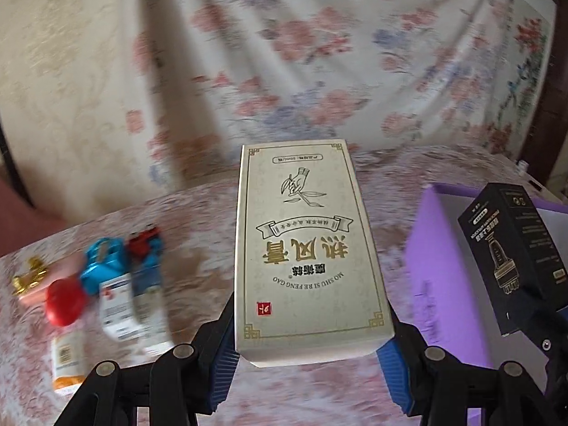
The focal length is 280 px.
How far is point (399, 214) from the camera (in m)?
0.429
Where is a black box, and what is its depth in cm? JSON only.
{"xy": [512, 245], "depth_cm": 11.9}
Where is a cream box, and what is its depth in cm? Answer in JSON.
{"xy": [311, 300], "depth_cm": 8.8}
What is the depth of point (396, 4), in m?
0.535
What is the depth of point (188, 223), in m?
0.408
